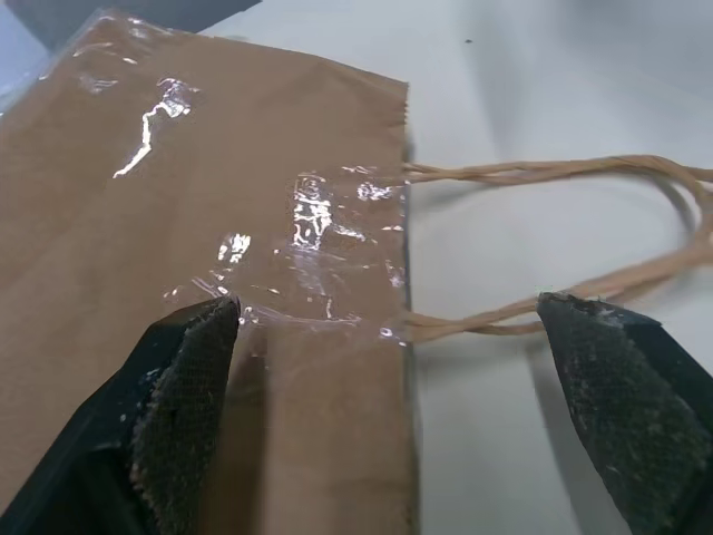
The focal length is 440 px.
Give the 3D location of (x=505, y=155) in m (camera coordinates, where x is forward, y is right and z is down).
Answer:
(0.181, 0.061, -0.047)

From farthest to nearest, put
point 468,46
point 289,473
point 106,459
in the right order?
point 468,46
point 289,473
point 106,459

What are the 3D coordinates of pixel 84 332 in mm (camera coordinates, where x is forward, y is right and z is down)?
(101, -63, 14)

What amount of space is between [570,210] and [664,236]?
1.14 inches

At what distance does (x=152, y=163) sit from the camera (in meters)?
0.133

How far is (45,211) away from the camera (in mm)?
116

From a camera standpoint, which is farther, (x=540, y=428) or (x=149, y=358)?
(x=540, y=428)

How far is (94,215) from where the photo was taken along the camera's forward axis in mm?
118

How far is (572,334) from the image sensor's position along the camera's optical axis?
8.7 cm

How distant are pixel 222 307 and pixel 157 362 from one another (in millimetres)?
24

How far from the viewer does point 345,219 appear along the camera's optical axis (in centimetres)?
13.8

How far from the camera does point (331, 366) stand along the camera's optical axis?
0.105m

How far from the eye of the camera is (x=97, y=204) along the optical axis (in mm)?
120

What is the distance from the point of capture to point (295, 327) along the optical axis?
0.111 meters

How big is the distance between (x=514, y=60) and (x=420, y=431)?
0.203 metres

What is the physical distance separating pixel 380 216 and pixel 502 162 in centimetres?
7.0

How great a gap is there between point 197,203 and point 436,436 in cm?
9.4

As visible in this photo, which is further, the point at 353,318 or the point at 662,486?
the point at 353,318

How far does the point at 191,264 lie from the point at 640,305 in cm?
12.2

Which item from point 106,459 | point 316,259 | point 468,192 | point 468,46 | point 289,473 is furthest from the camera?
point 468,46

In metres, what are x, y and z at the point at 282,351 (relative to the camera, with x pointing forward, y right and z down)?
(0.107, -0.018, 0.020)

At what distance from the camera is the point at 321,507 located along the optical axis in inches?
3.45

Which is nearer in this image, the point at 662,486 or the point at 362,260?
the point at 662,486
